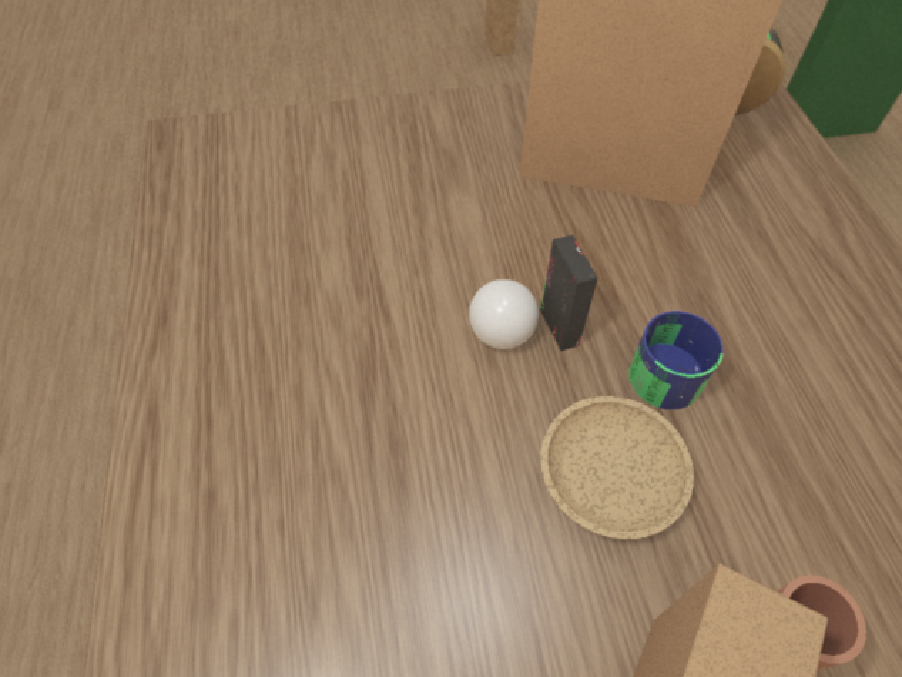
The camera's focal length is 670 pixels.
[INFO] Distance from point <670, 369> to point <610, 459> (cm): 8.5 cm
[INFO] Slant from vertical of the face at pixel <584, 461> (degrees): 90°
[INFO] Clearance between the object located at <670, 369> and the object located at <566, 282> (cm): 3.9 cm
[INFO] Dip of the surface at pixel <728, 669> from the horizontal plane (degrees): 0°
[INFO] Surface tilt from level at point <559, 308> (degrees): 90°
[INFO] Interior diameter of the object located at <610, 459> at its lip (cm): 8.8 cm
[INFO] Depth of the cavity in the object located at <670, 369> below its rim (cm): 3.9 cm
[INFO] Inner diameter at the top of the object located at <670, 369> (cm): 5.0 cm
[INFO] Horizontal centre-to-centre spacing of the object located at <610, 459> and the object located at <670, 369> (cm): 8.8 cm
